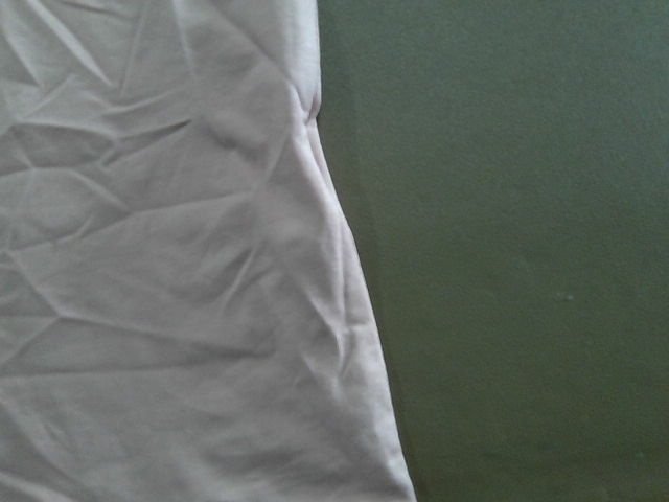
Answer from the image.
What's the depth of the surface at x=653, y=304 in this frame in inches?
5.7
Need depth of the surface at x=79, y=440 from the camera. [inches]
5.7
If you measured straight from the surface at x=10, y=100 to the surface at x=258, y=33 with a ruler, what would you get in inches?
3.4
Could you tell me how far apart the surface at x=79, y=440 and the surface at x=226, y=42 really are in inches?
5.2
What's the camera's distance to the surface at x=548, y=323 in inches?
5.7
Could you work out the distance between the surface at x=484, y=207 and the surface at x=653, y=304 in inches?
2.3
